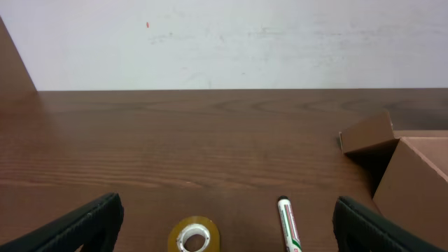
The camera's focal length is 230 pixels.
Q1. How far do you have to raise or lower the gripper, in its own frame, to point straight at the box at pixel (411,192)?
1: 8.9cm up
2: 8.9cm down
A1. 2

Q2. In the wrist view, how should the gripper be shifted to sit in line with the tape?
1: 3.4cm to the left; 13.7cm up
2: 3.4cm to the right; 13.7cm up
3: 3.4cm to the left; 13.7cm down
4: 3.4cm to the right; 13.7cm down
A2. 3

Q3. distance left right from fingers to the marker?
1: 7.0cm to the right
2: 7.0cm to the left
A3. 1

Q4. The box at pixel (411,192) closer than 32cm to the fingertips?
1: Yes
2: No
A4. 1

